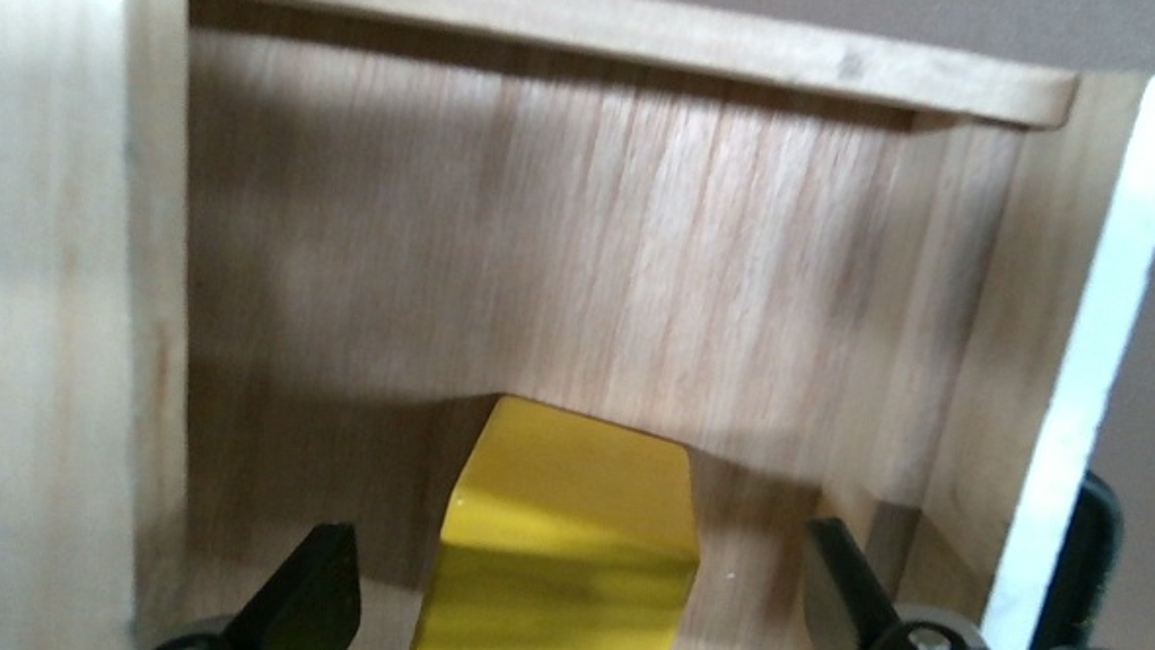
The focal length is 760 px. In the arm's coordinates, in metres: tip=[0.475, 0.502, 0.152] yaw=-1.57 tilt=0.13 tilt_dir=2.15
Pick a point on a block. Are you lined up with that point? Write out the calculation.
Block: pixel (556, 588)
Where the gripper would land: (581, 533)
Error right in the image ≈ 0.000 m
Error up in the image ≈ 0.003 m
Image right, in the arm's axes = (cos(yaw), sin(yaw)) = (cos(-1.57), sin(-1.57)) = (0.001, -1.000)
Image up, in the arm's axes = (-sin(yaw), cos(yaw)) = (1.000, 0.001)
Move = error right × image right + error up × image up = 0.000 × (0.001, -1.000) + 0.003 × (1.000, 0.001) = (0.003, 0.000) m
Goal = tip + move = (0.475, 0.502) + (0.003, 0.000) = (0.478, 0.502) m
Length of the move = √(0.003² + 0.000²) = 0.003 m
Lined up (within 0.02 m)? 0.003 < 0.02, so yes
